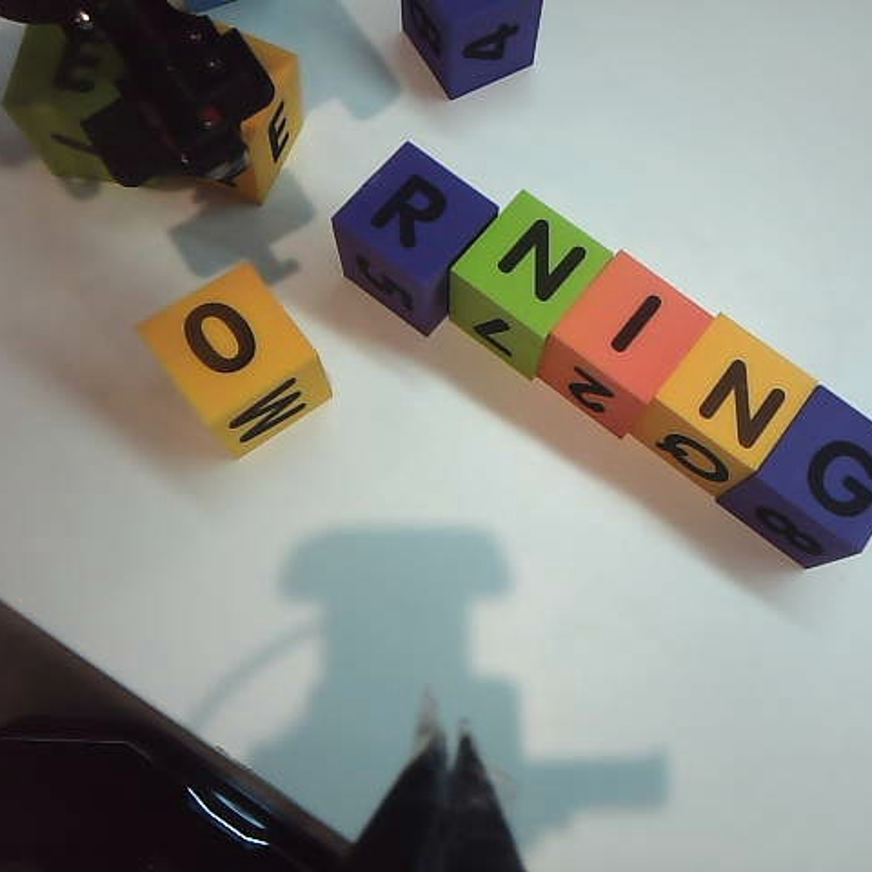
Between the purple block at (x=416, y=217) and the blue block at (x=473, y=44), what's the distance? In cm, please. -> Approx. 11 cm
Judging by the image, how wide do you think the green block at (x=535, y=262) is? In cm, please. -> Approx. 5 cm
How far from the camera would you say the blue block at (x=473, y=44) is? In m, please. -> Approx. 0.39 m
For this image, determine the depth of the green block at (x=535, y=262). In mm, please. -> Approx. 331 mm
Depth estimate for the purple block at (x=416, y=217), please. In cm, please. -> Approx. 34 cm
